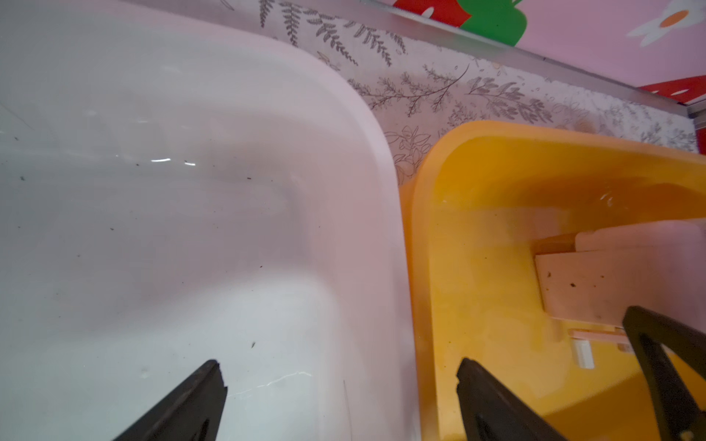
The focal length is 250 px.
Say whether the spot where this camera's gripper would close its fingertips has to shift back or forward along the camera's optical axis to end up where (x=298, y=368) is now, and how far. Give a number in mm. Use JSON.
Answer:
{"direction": "forward", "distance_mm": 48}

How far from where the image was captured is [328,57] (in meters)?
0.17

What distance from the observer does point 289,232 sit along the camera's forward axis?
0.488ft

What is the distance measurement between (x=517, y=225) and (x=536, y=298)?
0.193 feet

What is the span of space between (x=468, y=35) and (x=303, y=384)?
0.931ft

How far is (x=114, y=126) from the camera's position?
11.8cm

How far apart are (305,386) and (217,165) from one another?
0.424 feet

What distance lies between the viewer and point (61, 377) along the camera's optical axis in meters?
0.11

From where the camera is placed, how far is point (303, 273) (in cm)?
14.9

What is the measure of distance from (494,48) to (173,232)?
29.0 cm

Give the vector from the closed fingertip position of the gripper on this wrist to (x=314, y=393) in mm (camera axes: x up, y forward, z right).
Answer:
(-42, 50, -18)

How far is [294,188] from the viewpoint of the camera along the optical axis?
0.15m

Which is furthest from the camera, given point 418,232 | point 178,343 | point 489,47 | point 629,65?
point 629,65

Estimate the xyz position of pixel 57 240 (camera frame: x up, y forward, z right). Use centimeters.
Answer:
(-0.6, 11.5, -13.5)

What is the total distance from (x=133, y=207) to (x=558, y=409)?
330 millimetres

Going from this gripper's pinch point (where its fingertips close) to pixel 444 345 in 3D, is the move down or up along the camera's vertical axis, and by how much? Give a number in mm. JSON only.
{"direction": "down", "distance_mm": 28}

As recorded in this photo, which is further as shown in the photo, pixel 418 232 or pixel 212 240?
pixel 212 240

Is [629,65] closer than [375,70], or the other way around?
[375,70]

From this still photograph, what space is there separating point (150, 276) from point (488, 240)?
22.3cm

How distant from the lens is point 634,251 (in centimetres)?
15.5

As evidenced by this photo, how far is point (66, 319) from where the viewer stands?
0.11 m

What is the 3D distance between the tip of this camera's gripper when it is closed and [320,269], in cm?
6.4

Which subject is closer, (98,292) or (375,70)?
(98,292)

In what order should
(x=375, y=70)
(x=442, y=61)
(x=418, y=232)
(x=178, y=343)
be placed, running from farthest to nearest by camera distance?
(x=442, y=61) → (x=375, y=70) → (x=178, y=343) → (x=418, y=232)

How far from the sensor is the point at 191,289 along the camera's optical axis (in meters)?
0.13

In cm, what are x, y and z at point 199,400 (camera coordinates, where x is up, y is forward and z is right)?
(-5.2, 7.9, -4.7)

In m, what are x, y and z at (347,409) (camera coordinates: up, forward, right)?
(-0.095, 0.137, 0.002)
